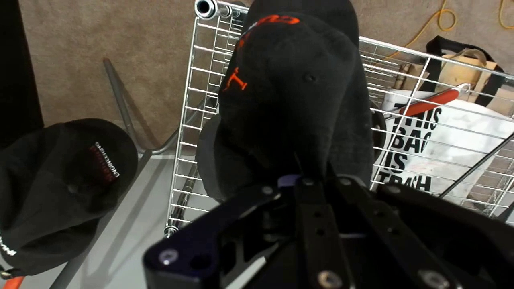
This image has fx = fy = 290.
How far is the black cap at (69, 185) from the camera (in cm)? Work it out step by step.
Physical size: about 20.3 cm
Edge pixels: (69, 122), (69, 260)
Size in the image = 260 - 122 = 138 px
Distance = focal length * physical size / size in the image = 290 * 20.3 / 138 = 42.7 cm
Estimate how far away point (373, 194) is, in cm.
12.4
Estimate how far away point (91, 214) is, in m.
0.395
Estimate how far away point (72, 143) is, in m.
0.420
